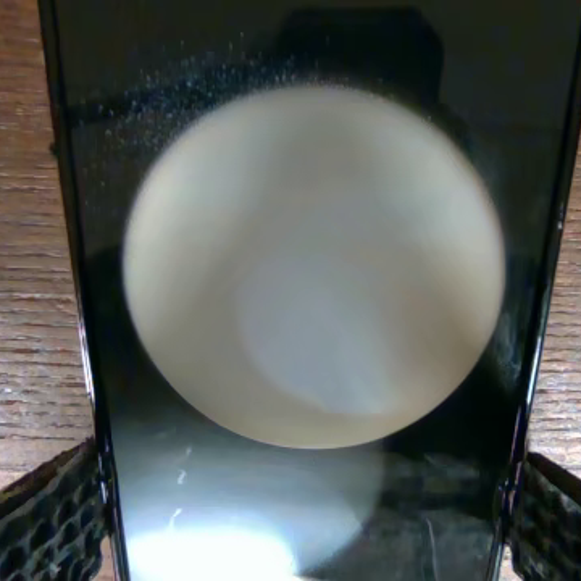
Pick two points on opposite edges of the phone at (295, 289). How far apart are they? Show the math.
Real size ≈ 7.6 cm
Edge pixels: (78, 289), (549, 289)
Size in pixels = 549 − 78 = 471 px
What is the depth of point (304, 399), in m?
0.089
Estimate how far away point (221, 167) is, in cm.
7.8
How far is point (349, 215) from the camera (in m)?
0.079
